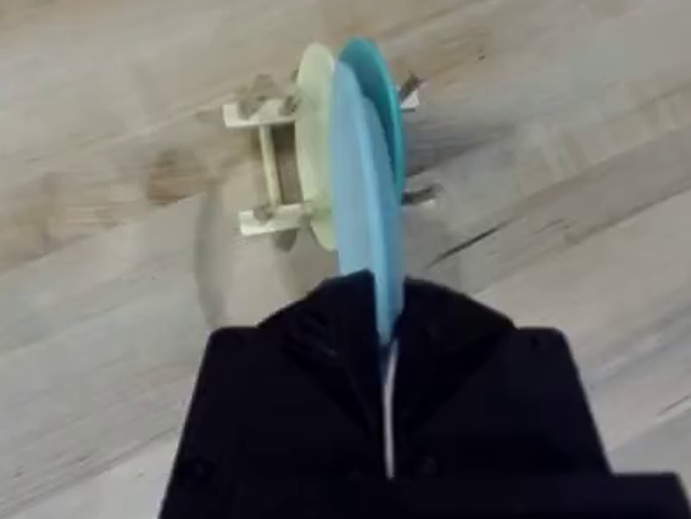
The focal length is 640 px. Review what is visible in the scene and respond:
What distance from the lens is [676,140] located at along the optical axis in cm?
45.6

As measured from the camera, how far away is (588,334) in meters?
0.45

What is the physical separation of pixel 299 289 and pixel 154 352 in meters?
0.10

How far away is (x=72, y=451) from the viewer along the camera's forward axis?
0.40m

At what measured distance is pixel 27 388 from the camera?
1.314 feet

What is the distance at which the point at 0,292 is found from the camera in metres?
0.40

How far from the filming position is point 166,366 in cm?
41.1

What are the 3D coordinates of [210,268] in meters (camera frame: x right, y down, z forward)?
(-0.086, 0.005, 0.414)

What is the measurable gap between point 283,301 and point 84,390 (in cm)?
13.2

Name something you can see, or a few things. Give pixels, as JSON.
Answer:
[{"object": "sky-blue plate", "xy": [367, 173]}]

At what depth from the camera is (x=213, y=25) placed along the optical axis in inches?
16.34

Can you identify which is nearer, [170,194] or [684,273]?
[170,194]

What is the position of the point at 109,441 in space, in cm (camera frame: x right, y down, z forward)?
(-14.6, 11.2, 40.7)

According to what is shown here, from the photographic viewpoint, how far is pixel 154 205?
0.41m

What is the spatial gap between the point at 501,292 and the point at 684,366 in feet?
0.50

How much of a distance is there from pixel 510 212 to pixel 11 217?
1.051 ft

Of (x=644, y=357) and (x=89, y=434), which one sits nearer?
(x=89, y=434)
